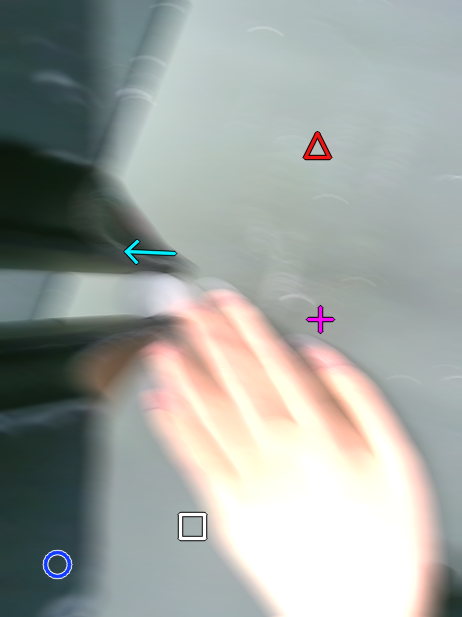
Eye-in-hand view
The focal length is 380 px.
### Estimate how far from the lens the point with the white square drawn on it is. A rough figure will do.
approximately 20 cm

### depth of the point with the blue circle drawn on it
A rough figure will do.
approximately 3 cm

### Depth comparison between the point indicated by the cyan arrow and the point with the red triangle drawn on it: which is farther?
the point with the red triangle drawn on it

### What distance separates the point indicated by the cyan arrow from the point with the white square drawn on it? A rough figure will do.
approximately 17 cm

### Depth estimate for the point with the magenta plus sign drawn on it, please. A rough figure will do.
approximately 19 cm

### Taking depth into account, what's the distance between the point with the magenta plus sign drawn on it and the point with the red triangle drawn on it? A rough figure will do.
approximately 9 cm

